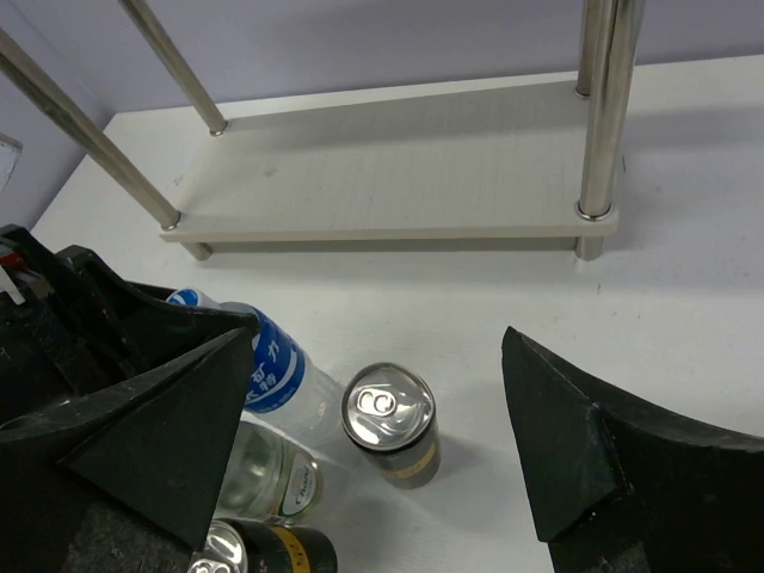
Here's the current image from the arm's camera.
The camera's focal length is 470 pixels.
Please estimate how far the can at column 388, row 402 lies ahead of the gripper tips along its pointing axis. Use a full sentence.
Counting only the direction the gripper points, the can at column 388, row 402 is ahead of the jaw tips by 43 mm.
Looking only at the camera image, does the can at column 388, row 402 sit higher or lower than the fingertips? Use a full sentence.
In the camera image, the can at column 388, row 402 appears lower than the fingertips.
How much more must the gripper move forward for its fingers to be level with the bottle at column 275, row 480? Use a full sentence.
Along the tool axis, the bottle at column 275, row 480 sits beyond the tool tip by 21 mm.
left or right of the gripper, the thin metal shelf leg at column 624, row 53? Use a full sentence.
The lateral correction needed for the thin metal shelf leg at column 624, row 53 is to the right.
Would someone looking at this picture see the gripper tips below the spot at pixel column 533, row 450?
No.
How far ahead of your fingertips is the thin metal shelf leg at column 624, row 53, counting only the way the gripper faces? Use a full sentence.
In the pointing direction, the distance still to close between the jaws and the thin metal shelf leg at column 624, row 53 is 208 mm.
